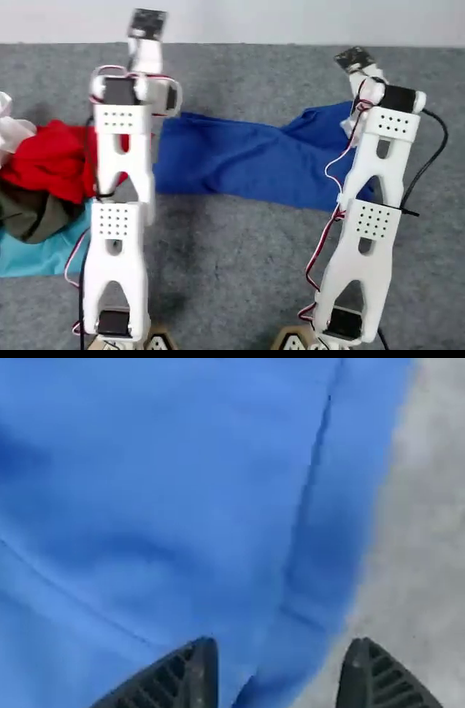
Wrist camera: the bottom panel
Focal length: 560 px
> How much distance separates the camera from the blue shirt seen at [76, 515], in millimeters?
159mm
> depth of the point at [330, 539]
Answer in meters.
0.172m
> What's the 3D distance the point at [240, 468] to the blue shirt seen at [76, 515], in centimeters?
4.8cm
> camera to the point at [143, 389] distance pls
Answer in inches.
6.4in
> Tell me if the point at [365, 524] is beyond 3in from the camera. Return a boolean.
True
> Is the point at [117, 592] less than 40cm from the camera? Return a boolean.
True
